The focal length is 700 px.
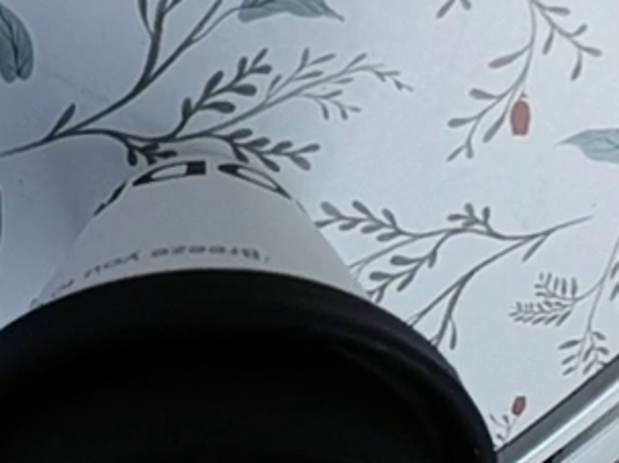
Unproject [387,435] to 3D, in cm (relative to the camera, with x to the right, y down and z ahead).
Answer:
(1.0, 2.5, 8.3)

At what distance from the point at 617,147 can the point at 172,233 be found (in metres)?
0.159

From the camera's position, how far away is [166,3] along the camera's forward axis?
16.9cm

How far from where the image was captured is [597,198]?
212mm

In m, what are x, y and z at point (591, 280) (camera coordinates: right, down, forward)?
(0.095, 0.016, 0.223)

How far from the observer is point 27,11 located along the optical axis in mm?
163

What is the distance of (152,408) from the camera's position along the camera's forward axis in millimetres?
76

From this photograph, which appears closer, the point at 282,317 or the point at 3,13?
the point at 282,317

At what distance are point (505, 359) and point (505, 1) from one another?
0.117 metres

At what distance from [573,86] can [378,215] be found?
0.231 ft

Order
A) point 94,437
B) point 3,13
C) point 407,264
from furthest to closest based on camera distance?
point 407,264 > point 3,13 > point 94,437

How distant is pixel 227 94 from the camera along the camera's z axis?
18.0 centimetres

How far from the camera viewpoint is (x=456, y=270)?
21.2cm

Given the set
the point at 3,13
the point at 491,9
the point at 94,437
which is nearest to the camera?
the point at 94,437

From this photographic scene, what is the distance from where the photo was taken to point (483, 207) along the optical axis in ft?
0.674

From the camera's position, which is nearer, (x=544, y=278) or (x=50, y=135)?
(x=50, y=135)

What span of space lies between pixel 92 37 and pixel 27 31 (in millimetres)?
18

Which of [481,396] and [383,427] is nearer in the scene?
[383,427]

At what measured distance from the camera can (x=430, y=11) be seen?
18.1 centimetres

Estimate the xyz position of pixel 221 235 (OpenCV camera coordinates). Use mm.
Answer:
(-13, 1, 103)

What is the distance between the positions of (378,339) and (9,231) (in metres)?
0.136

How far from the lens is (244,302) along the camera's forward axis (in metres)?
0.082
